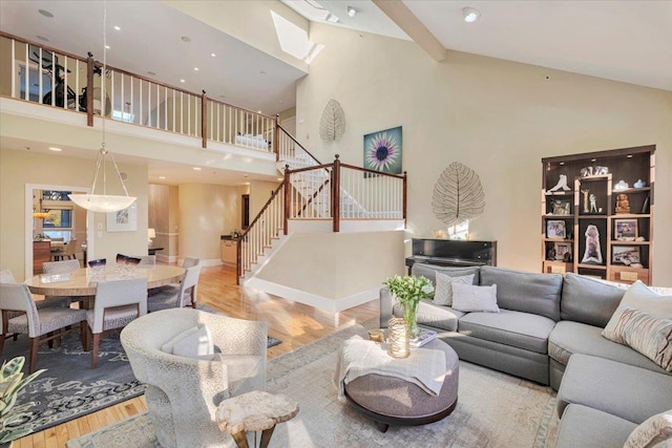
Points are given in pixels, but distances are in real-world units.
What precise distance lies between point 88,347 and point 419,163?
5765 mm

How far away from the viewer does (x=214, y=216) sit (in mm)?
9844

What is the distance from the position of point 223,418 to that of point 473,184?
5193 millimetres

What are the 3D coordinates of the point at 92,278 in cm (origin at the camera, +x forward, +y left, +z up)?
(365, 282, -63)

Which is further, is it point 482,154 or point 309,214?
point 309,214

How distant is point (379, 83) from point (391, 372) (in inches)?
246

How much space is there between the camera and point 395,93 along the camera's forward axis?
657 cm

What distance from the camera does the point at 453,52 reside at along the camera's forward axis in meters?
5.69

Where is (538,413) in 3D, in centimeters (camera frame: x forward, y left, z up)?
(243, -156, -147)

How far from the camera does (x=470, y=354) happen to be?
10.4ft

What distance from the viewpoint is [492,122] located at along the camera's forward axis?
5277mm

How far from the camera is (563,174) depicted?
460cm

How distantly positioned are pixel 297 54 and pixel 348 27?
4.79ft

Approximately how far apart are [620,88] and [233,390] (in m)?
5.64

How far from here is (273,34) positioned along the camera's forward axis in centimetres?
739

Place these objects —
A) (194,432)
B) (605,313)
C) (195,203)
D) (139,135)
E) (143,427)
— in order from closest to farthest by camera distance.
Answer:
(194,432)
(143,427)
(605,313)
(139,135)
(195,203)

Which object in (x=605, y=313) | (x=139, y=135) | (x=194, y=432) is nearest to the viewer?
(x=194, y=432)

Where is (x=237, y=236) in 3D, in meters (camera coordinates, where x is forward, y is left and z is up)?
(9.59, 2.99, -0.38)

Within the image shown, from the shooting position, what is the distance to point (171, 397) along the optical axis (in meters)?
1.81

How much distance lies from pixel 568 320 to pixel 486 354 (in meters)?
0.94

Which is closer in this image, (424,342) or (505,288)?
(424,342)

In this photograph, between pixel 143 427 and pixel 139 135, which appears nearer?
pixel 143 427

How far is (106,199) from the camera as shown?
3609 mm
